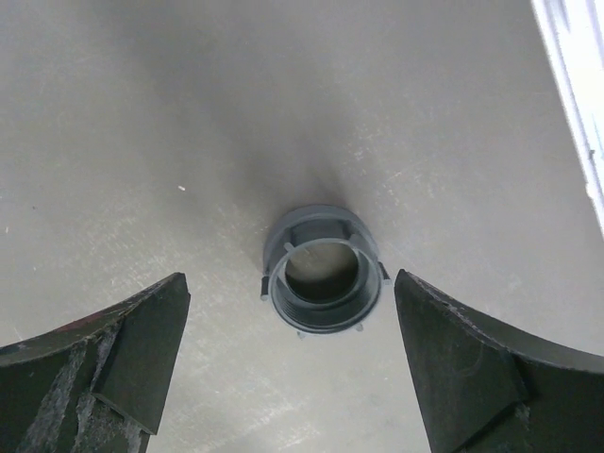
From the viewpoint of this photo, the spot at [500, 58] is 0.161 metres away.
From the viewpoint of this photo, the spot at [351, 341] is 0.220 metres away.
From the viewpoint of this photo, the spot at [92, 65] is 0.151 metres away.
